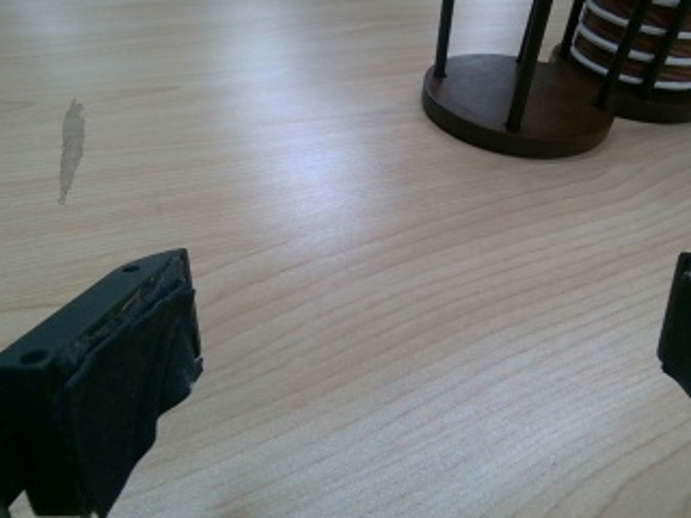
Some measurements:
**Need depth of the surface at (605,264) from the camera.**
I'd estimate 176 millimeters.

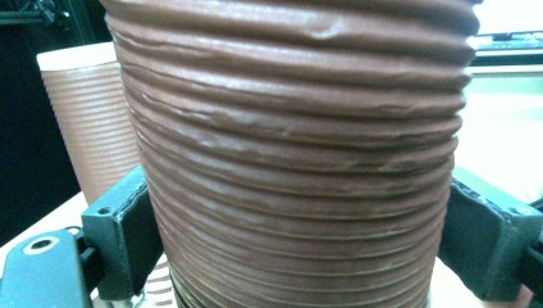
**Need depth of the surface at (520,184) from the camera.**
I'd estimate 1426 millimeters.

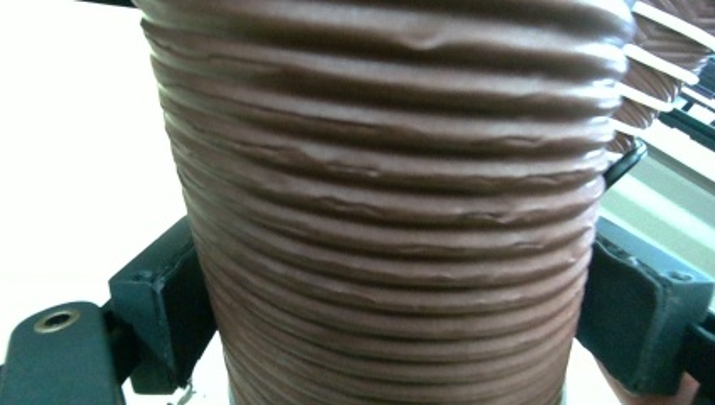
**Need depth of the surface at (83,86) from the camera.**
I'd estimate 249 millimeters.

